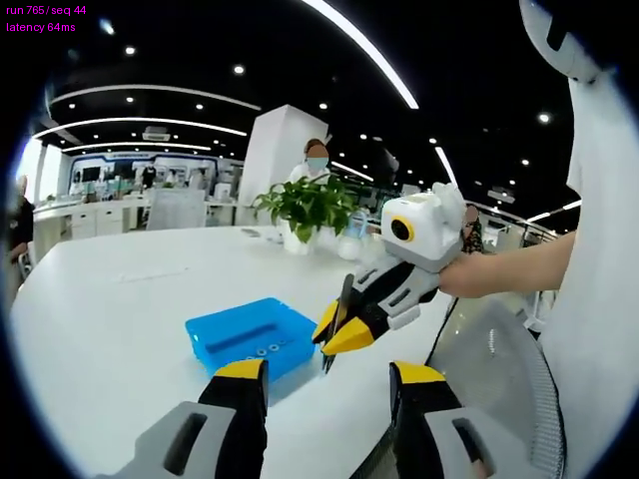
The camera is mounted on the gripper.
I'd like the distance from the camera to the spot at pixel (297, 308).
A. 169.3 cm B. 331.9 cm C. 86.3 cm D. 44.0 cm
D. 44.0 cm
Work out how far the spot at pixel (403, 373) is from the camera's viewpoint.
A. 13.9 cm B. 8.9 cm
B. 8.9 cm
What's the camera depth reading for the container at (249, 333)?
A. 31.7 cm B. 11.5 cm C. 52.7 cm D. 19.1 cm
A. 31.7 cm
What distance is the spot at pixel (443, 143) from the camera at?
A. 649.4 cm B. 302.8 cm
B. 302.8 cm
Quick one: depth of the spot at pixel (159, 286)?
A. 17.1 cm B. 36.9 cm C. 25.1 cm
B. 36.9 cm
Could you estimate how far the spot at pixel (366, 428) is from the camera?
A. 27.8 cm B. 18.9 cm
B. 18.9 cm
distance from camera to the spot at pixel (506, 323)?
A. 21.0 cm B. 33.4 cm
A. 21.0 cm
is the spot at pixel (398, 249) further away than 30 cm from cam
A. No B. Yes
A. No
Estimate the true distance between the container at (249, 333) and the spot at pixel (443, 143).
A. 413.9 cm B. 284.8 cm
A. 413.9 cm
